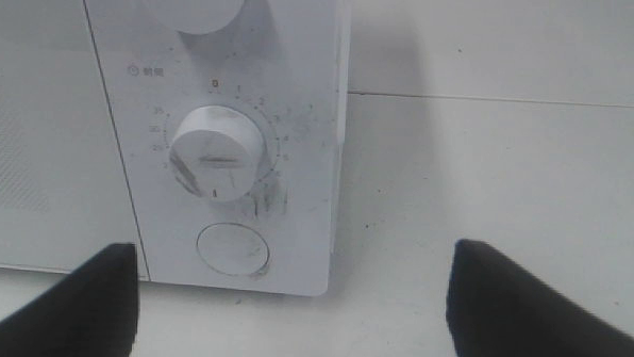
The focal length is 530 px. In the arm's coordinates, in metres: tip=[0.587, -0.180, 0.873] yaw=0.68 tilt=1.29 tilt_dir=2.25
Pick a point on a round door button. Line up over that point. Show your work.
Round door button: at (233, 249)
Where the gripper would land: below the picture
Error right in the picture ≈ -0.025 m
Error up in the picture ≈ 0.096 m
Picture right, in the arm's axes = (cos(yaw), sin(yaw)) = (cos(0.68), sin(0.68)) = (0.778, 0.629)
Picture up, in the arm's axes = (-sin(yaw), cos(yaw)) = (-0.629, 0.778)
Move = error right × picture right + error up × picture up = -0.025 × (0.778, 0.629) + 0.096 × (-0.629, 0.778) = (-0.080, 0.059) m
Goal = tip + move = (0.587, -0.180) + (-0.080, 0.059) = (0.507, -0.121) m
Length of the move = √((-0.080)² + 0.059²) = 0.099 m
Already lined up (within 0.02 m)? 0.099 ≥ 0.02, so no
